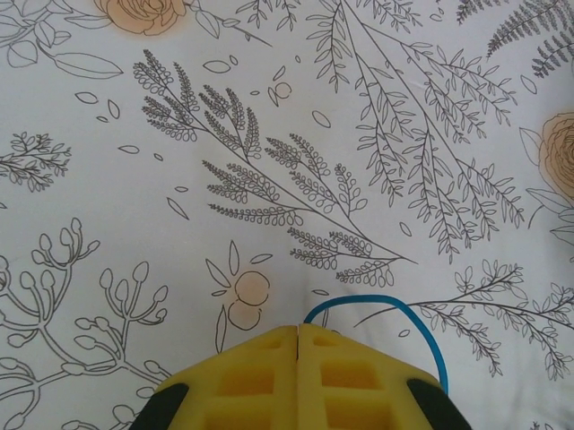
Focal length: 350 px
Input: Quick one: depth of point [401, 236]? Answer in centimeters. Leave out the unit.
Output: 11.7
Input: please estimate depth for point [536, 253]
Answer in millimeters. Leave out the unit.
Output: 125
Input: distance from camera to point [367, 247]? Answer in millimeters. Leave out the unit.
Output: 114
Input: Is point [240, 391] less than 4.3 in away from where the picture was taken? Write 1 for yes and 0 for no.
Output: 1
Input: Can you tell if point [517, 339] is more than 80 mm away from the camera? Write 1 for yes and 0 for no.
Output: 1
